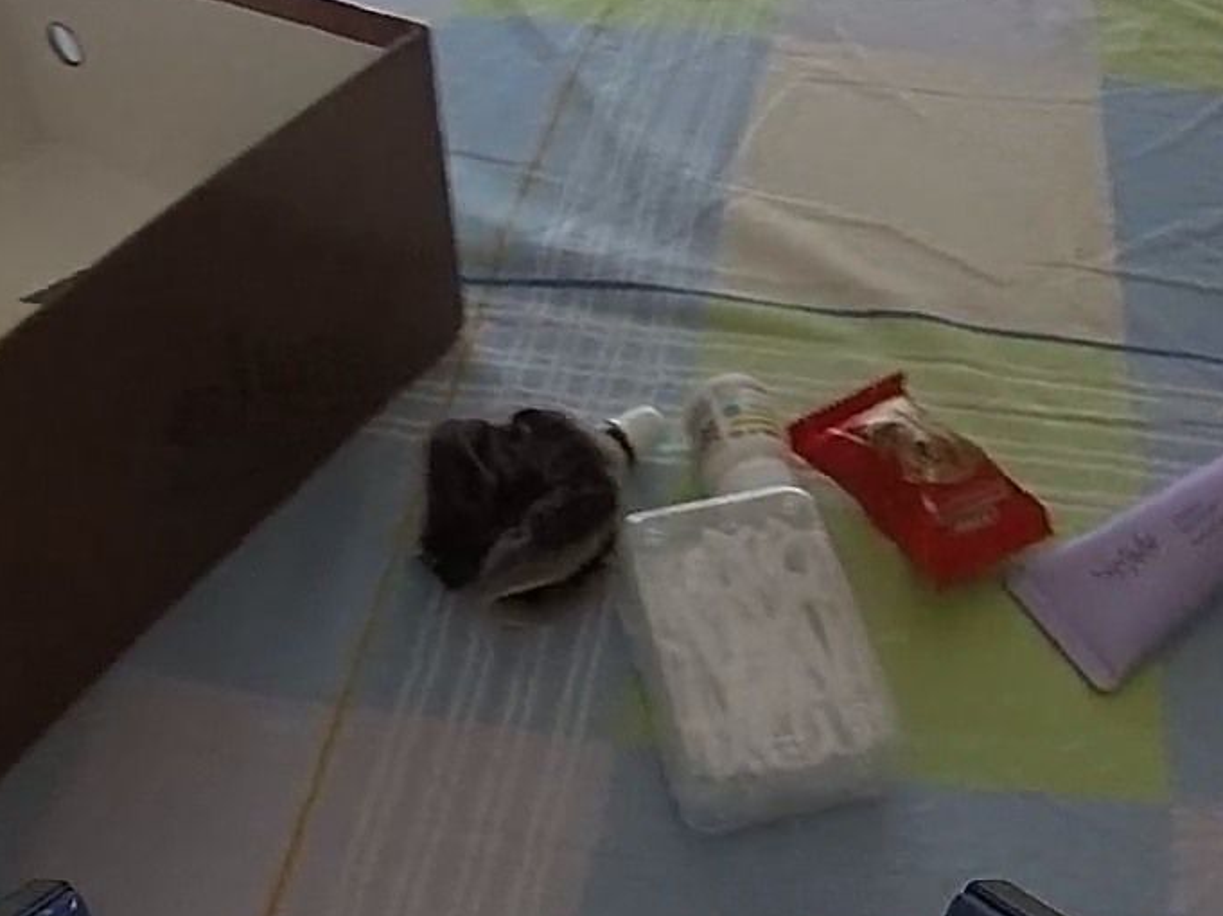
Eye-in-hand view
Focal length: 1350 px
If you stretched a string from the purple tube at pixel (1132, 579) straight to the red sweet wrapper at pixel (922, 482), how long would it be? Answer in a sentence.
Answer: The real-world distance between the purple tube at pixel (1132, 579) and the red sweet wrapper at pixel (922, 482) is approximately 2.7 inches.
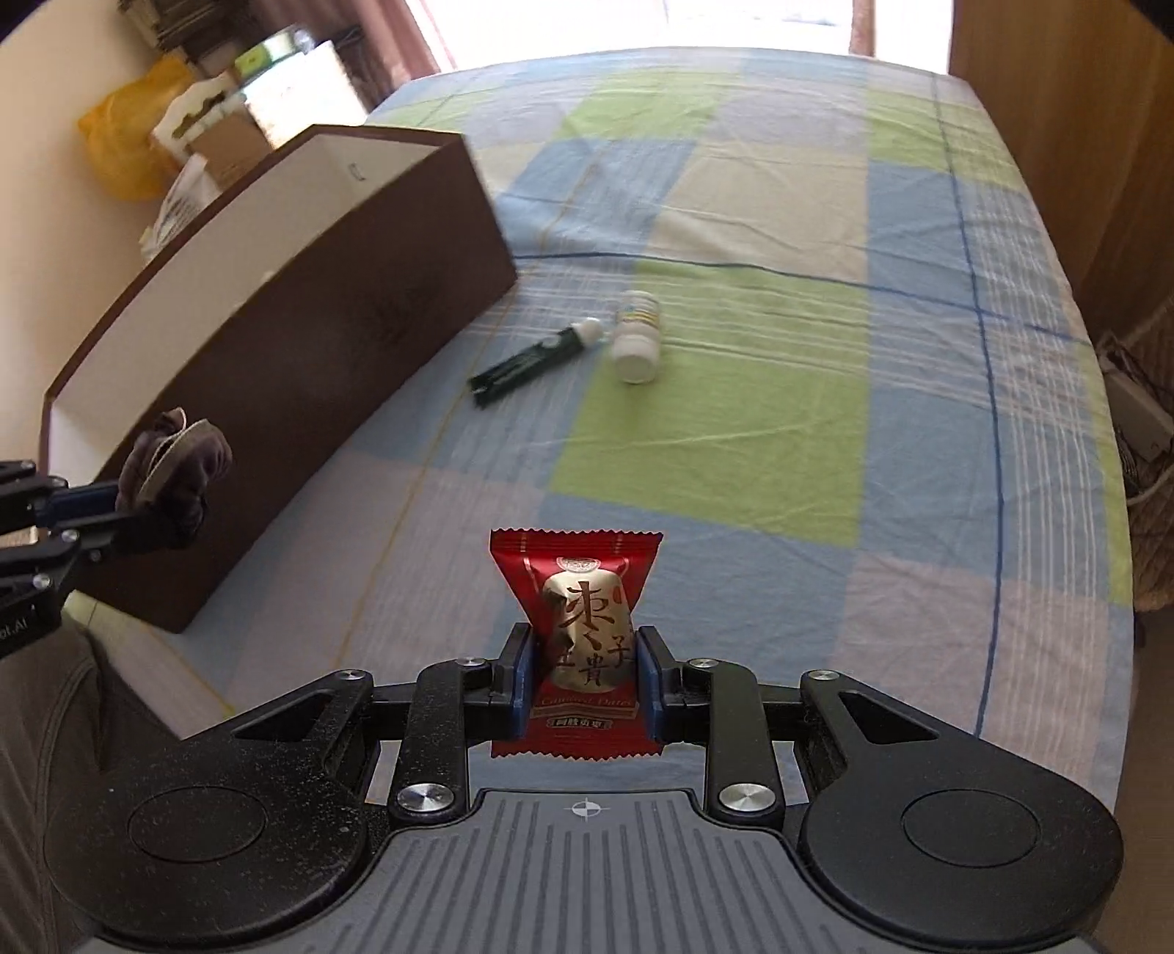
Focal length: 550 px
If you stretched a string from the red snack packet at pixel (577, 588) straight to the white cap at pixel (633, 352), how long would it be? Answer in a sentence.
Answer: The real-world distance between the red snack packet at pixel (577, 588) and the white cap at pixel (633, 352) is approximately 6.7 inches.
